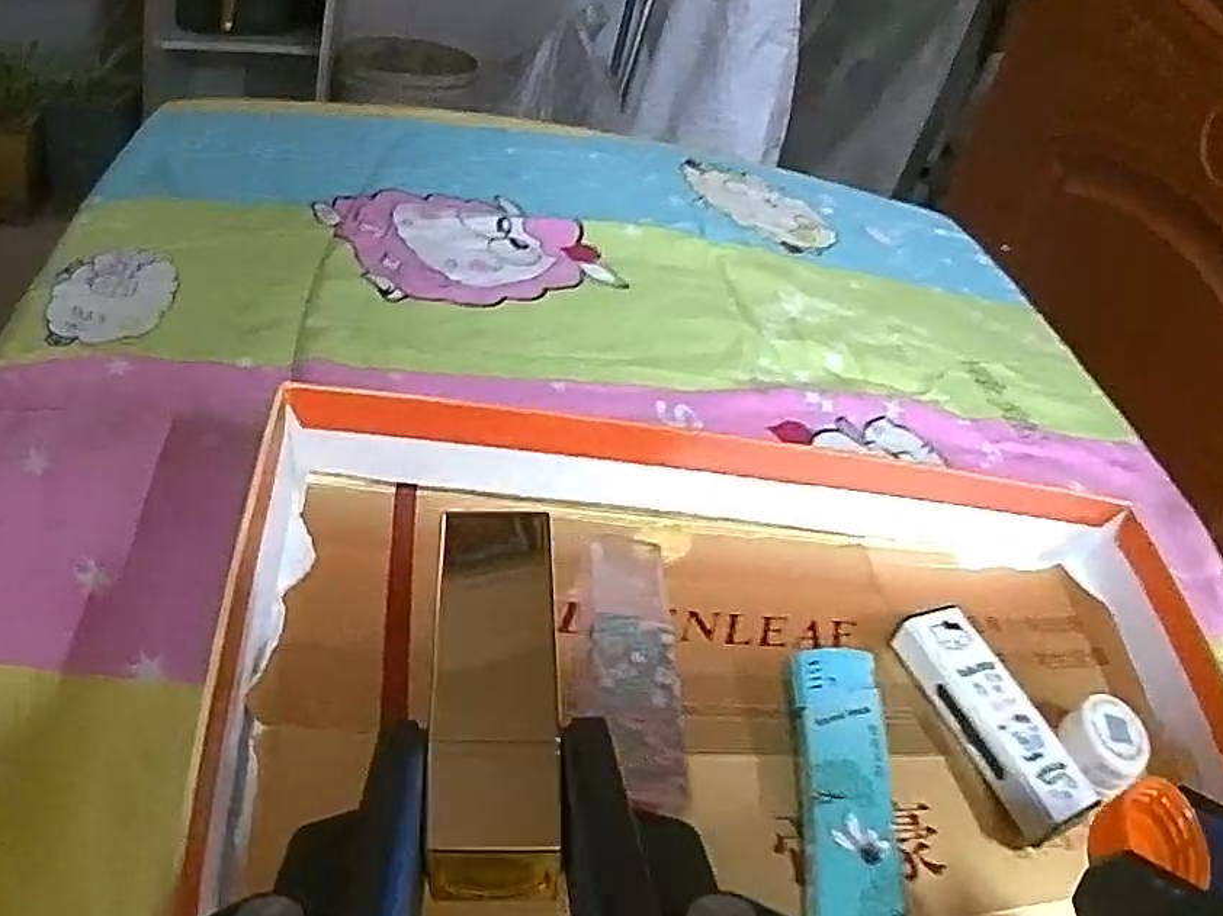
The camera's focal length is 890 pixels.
Question: please estimate depth for the teal box @ (x=843, y=794)
Spell it out.
Answer: Nineteen centimetres.

Question: what is distance of the orange-rimmed tray @ (x=710, y=453) to the camera
Spell it out.
Answer: Twenty-five centimetres.

Question: How wide do my fingers need to spread to hold the long gold box @ (x=496, y=662)? Spell it out.
Answer: Two centimetres.

